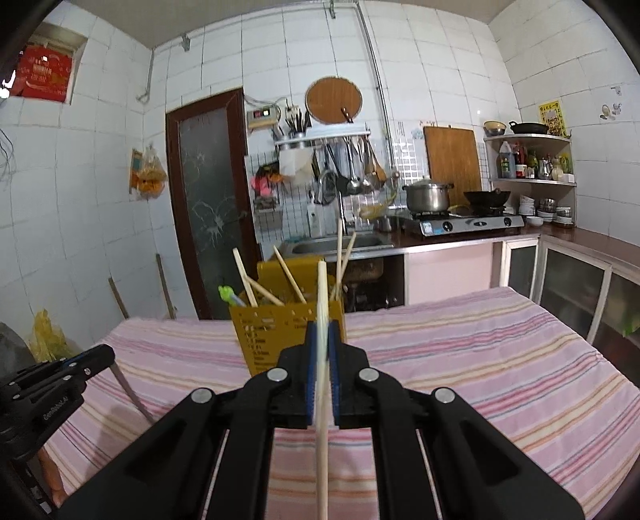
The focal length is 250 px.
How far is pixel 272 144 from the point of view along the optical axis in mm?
1452

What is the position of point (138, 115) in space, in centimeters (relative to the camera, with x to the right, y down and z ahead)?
(-145.3, -117.7, 128.2)

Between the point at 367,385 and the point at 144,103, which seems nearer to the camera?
the point at 367,385

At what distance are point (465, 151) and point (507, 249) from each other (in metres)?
0.83

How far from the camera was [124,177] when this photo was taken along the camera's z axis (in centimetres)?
125.7

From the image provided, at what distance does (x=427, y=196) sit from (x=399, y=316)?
90.6 centimetres

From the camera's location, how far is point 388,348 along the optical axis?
377 millimetres

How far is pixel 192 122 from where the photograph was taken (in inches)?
55.76

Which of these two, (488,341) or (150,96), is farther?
(150,96)

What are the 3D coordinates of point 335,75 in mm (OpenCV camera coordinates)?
(96, -1281, 1322)

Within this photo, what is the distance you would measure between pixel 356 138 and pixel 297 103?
467 mm

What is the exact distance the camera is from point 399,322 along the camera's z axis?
0.44m

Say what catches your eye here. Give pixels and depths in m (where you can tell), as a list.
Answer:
- spoon (132, 394)
- pot (426, 196): 1.149 m
- pale wooden chopstick (322, 288): 0.143 m
- yellow perforated utensil holder (272, 340): 0.324 m
- sink (336, 244)

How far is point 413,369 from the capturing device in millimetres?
316

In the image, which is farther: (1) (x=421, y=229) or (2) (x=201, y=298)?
(2) (x=201, y=298)

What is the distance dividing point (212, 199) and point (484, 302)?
167.6 cm

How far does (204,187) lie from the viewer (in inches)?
61.14

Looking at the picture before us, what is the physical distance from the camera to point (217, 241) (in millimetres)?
1658
